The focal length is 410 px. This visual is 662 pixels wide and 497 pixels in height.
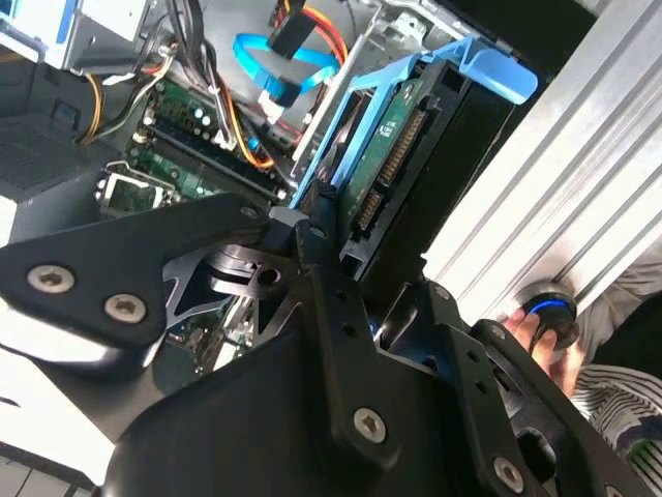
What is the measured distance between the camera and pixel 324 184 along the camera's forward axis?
15.8cm

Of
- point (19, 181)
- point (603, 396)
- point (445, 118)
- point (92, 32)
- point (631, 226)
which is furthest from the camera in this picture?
point (603, 396)

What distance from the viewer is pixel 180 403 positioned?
61mm

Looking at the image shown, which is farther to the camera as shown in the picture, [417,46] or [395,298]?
[417,46]

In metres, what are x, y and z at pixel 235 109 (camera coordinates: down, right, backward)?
(-0.115, -0.079, -0.344)

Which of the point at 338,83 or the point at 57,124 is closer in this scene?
the point at 338,83

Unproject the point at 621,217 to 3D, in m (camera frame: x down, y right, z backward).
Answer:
(-0.031, 0.317, -0.440)

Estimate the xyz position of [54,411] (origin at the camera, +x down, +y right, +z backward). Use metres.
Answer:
(0.026, -0.043, -0.063)

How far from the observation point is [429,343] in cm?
10.4

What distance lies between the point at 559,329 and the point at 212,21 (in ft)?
1.554

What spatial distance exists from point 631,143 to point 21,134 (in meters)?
0.577

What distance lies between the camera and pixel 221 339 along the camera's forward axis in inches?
19.55

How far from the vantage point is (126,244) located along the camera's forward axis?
0.080m

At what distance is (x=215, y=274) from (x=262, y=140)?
0.264 m

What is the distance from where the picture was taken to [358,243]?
0.404 ft

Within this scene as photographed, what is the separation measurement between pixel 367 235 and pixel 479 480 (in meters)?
0.073

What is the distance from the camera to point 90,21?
0.815 feet

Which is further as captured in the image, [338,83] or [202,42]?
[202,42]

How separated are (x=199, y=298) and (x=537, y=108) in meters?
0.406

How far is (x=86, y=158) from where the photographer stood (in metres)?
0.381

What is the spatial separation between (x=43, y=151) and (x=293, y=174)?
0.238 metres

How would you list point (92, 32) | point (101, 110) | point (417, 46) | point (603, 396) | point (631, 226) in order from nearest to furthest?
point (417, 46)
point (92, 32)
point (101, 110)
point (631, 226)
point (603, 396)

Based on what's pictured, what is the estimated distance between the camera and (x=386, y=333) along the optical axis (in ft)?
0.405
